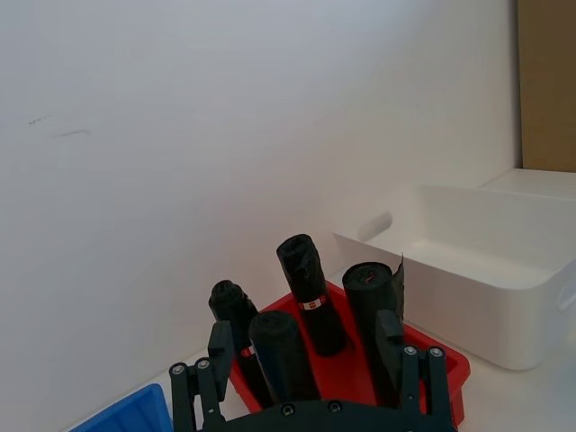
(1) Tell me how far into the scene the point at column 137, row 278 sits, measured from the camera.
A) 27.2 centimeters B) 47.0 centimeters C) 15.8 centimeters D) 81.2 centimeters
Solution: B)
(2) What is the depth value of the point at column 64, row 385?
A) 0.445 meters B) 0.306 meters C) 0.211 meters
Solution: A)
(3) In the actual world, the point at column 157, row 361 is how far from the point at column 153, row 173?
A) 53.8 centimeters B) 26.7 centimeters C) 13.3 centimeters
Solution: B)
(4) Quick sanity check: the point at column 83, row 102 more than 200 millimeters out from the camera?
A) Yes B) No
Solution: A)
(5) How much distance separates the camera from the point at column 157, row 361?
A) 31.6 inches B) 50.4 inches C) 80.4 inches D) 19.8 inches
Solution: D)
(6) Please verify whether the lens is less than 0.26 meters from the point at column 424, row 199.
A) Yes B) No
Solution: B)
